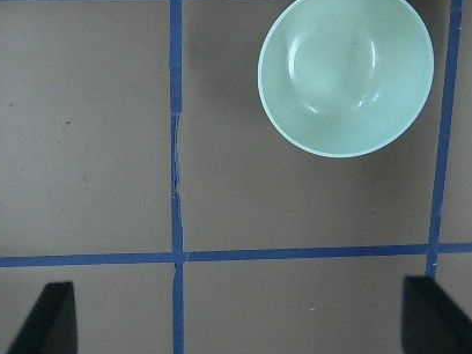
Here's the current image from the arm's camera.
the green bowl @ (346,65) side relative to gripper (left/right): right
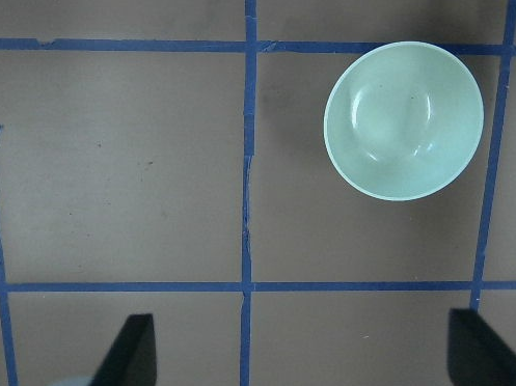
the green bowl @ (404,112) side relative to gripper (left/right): right
